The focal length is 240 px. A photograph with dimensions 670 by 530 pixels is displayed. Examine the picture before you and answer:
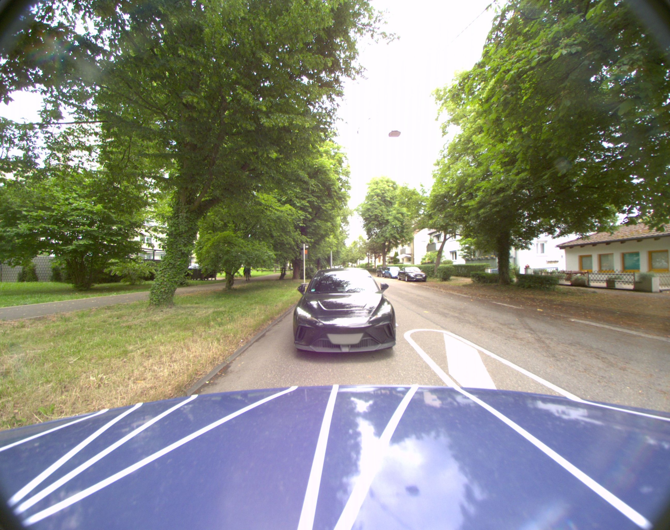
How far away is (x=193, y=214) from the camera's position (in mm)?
6385

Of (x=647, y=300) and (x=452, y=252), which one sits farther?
(x=452, y=252)

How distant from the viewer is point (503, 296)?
38.8 feet

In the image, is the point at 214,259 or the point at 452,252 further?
the point at 452,252

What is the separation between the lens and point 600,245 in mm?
15145

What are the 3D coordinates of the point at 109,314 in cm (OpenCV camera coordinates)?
(-706, 145, 732)

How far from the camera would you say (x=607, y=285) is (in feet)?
41.0

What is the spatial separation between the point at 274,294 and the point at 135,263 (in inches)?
413

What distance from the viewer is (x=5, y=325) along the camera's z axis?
5821mm

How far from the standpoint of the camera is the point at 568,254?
17.1 m

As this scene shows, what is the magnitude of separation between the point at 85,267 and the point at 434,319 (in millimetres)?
17999

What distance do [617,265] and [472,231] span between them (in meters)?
8.45

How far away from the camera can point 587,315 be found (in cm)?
740

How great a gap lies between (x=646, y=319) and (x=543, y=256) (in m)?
17.7

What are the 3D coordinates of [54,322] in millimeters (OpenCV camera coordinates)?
(-7315, 1431, 6110)

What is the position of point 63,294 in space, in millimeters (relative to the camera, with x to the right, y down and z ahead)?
(-14147, 1377, 12188)

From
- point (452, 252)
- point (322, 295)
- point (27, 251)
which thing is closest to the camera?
point (322, 295)

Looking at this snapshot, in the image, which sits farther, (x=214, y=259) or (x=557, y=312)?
(x=214, y=259)

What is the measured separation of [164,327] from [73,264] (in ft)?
42.2

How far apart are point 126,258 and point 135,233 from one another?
1883 millimetres

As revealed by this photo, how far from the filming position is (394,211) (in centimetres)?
3473

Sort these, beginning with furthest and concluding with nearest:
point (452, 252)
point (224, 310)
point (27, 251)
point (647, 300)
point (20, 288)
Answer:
point (452, 252) → point (20, 288) → point (27, 251) → point (647, 300) → point (224, 310)

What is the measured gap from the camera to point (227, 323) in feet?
20.1
